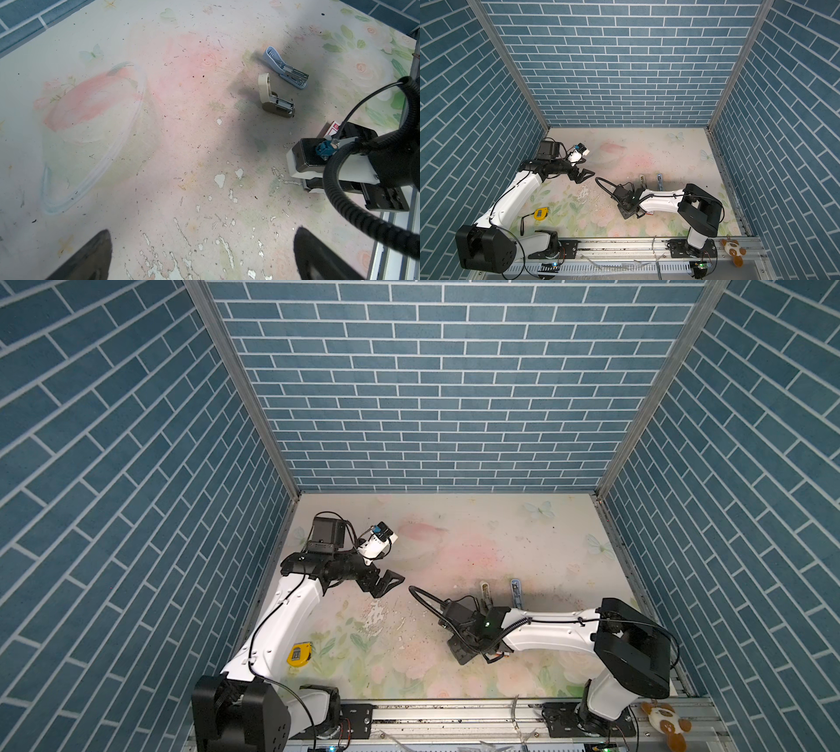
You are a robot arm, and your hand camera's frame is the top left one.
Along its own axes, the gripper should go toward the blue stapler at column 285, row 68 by 0.18 m to the right and 0.02 m up.
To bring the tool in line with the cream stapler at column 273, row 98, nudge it right.
